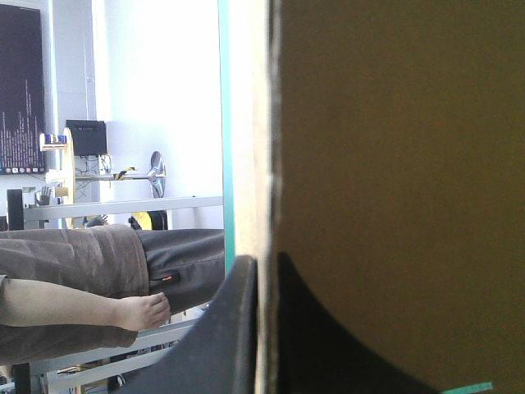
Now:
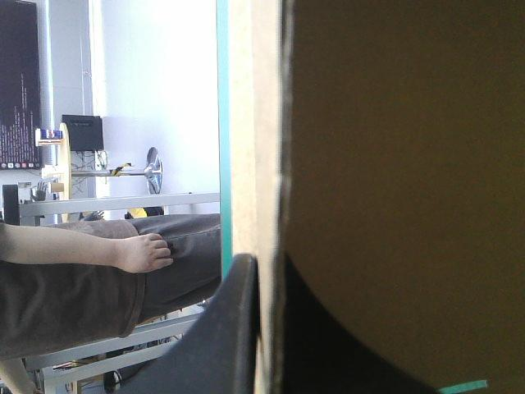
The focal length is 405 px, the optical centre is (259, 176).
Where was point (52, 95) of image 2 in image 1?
[56, 101]
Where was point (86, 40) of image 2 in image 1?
[89, 46]
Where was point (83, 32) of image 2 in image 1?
[86, 38]
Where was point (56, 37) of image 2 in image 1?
[59, 43]
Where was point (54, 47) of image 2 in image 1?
[58, 53]
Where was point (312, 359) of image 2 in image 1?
on the gripper
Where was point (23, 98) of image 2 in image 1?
[27, 104]
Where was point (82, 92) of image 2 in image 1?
[86, 97]
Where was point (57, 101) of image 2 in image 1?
[60, 107]
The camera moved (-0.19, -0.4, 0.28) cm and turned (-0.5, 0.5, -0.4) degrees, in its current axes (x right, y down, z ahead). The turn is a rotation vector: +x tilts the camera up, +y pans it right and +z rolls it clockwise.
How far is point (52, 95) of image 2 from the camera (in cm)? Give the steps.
In image 1: (56, 101)
Lens distortion: small
Corrected for the turn = (56, 101) rotated by (0.5, -0.5, 0.4) degrees = (52, 96)
Shift in y = 96 - 95 = 1 px, too small to triangulate
Depth by eye ~ 353.1 cm
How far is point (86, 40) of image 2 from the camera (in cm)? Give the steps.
In image 1: (89, 46)
Lens distortion: small
Corrected for the turn = (89, 46) rotated by (0.5, -0.5, 0.4) degrees = (85, 40)
Shift in x = 85 - 86 = -1 px, too small to triangulate
Depth by eye ~ 369.9 cm
